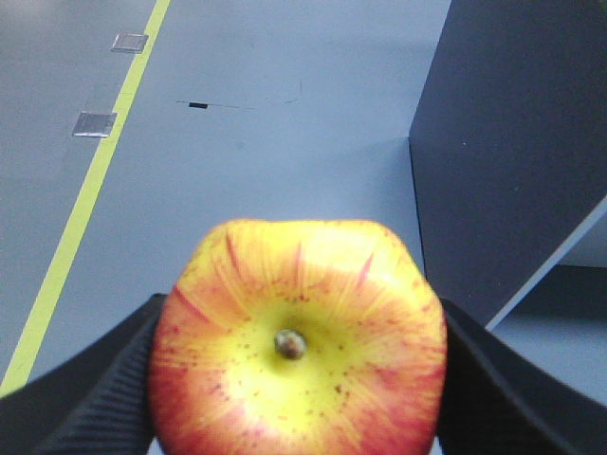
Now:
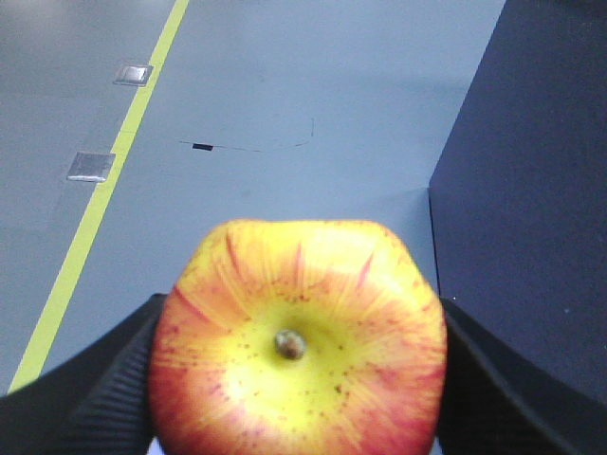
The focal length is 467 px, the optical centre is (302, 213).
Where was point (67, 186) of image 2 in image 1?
[73, 141]
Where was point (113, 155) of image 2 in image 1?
[115, 114]
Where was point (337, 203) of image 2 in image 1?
[325, 152]
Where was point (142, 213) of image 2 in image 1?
[144, 164]
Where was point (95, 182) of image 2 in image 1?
[99, 138]
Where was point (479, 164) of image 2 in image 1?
[450, 98]
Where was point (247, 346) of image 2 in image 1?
moved
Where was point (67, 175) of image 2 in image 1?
[73, 133]
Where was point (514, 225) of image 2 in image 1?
[478, 139]
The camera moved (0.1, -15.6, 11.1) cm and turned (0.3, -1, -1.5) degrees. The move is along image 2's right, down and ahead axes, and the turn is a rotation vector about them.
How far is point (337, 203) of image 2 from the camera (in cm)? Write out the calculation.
Same point in image 1: (325, 152)
Lens distortion: small
Corrected for the turn = (325, 152) rotated by (-0.3, 1, 1.5) degrees = (335, 155)
Disparity in y = 155 - 203 = -48 px
Pixels from centre = 155 - 213 = -58 px
Depth = (focal length · move down - pixels from centre · move ahead) / disparity = (467 · (-15.6) - (-58) · 11.1) / (-48) = (-7285.2 - (-643.8)) / (-48) = -6641.4 / (-48) = 138.4 cm
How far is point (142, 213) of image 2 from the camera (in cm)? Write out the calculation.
Same point in image 1: (144, 164)
Lens distortion: small
Corrected for the turn = (144, 164) rotated by (-0.3, 1, 1.5) degrees = (154, 163)
Disparity in y = 163 - 213 = -50 px
Pixels from centre = 163 - 213 = -50 px
Depth = (focal length · move down - pixels from centre · move ahead) / disparity = (467 · (-15.6) - (-50) · 11.1) / (-50) = (-7285.2 - (-555)) / (-50) = -6730.2 / (-50) = 134.6 cm
